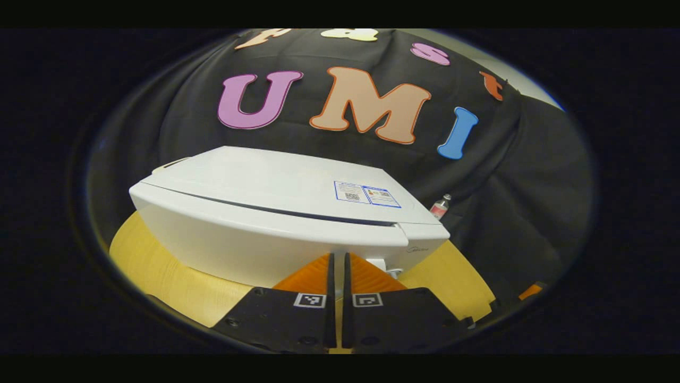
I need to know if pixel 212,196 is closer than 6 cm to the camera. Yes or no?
No
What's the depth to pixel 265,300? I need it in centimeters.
~6.5 cm
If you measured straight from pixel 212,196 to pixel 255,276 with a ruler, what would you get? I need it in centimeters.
~12.4 cm
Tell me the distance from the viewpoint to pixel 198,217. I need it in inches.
~4.2 in
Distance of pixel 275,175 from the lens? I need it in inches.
~8.1 in
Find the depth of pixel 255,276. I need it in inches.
~6.8 in
